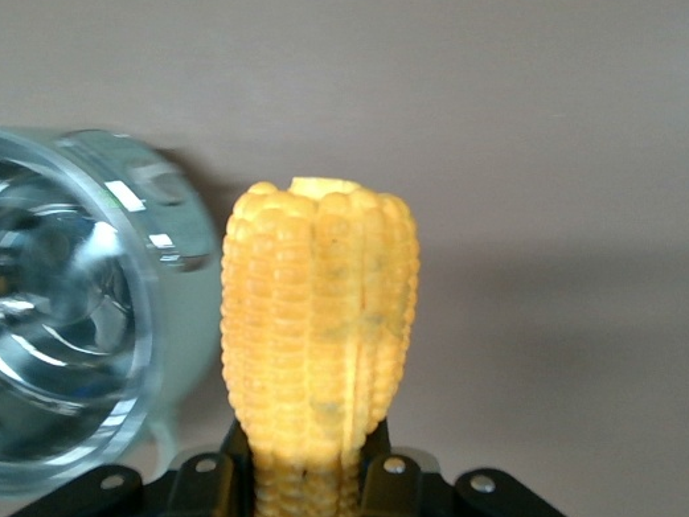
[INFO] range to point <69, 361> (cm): 39.3
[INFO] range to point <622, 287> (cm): 40.5
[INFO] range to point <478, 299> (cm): 41.9
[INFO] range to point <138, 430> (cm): 32.9
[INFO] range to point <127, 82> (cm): 42.1
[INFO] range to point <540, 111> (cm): 39.0
